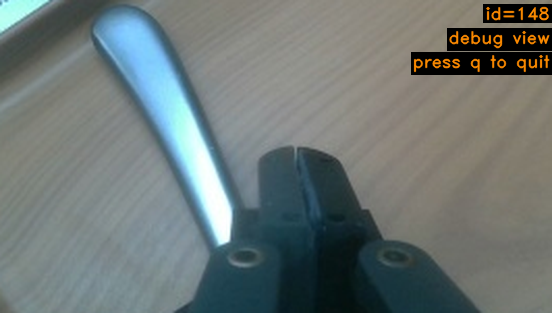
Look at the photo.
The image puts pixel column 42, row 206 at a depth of 11 centimeters.
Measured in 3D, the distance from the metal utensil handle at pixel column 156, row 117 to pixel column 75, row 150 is 3 centimeters.
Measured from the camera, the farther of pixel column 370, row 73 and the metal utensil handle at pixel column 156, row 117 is pixel column 370, row 73.
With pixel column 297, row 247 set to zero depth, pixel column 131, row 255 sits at 3 centimeters.
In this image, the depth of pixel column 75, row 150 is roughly 11 centimeters.
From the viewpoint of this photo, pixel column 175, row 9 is 13 centimeters away.
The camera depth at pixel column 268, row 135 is 12 centimeters.
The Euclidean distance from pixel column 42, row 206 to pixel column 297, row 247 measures 7 centimeters.
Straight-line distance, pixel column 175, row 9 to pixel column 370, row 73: 6 centimeters.
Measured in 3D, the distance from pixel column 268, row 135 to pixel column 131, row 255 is 5 centimeters.
